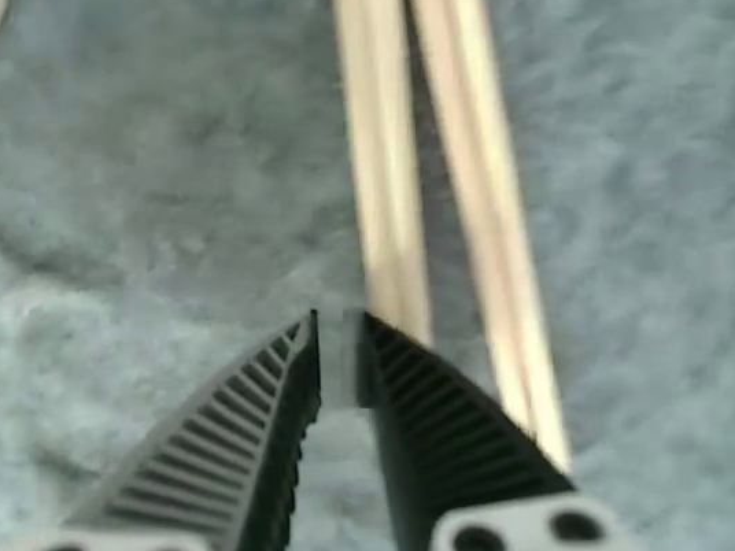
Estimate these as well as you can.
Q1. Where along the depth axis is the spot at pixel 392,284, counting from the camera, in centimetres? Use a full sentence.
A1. In this image, the depth of the spot at pixel 392,284 is roughly 12.6 centimetres.

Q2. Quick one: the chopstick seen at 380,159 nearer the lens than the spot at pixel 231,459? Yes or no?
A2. no

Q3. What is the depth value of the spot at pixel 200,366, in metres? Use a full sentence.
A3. The estimated depth of the spot at pixel 200,366 from the camera is 0.138 metres.

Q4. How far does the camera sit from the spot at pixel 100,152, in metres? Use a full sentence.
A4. The estimated depth of the spot at pixel 100,152 from the camera is 0.123 metres.

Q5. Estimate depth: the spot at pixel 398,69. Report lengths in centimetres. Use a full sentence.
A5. Along the camera's viewing axis, the spot at pixel 398,69 is 11.5 centimetres out.

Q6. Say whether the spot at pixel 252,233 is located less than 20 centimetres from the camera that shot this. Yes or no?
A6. yes

